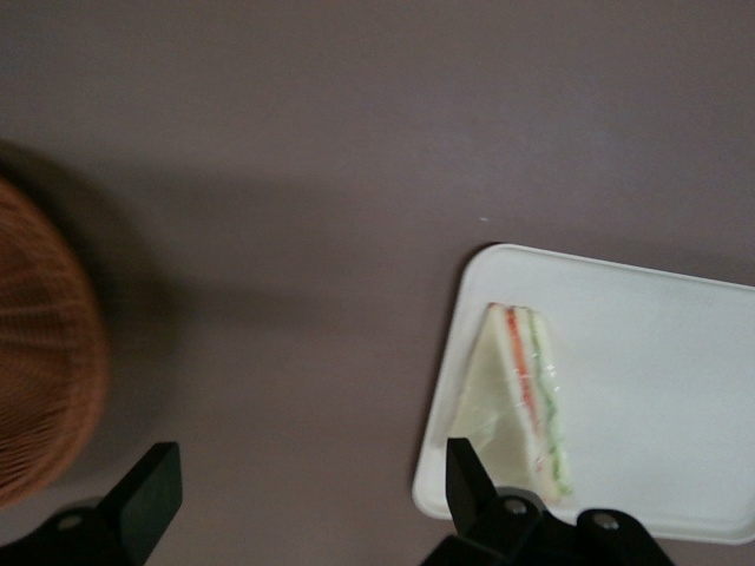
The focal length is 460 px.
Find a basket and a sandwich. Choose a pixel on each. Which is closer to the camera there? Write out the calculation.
Basket: pixel (35, 353), depth ≈ 35.4 cm
Sandwich: pixel (519, 402), depth ≈ 41.0 cm
Depths: 35.4 < 41.0
Closer: basket
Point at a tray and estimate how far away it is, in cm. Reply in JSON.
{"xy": [660, 343], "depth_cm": 40.9}
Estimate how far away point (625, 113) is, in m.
0.355
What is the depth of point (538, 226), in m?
0.374
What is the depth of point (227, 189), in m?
0.347
